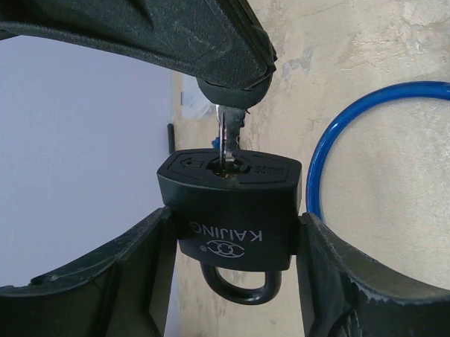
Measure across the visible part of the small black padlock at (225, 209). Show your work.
Physical span ≈ 5.1 cm
Endpoints: (171, 208), (297, 211)
Span in the image = √((297 - 171)² + (211 - 208)²) = 126 px
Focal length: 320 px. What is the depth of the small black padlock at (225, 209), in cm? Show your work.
Distance from the camera = focal length × physical span / span in the image = 320 × 5.1 / 126 = 13.0 cm
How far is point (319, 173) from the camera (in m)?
0.323
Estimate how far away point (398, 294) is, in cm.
5.8
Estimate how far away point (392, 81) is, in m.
0.264
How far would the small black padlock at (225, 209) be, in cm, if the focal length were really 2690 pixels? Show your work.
Distance from the camera = focal length × physical span / span in the image = 2690 × 5.1 / 126 = 108.9 cm
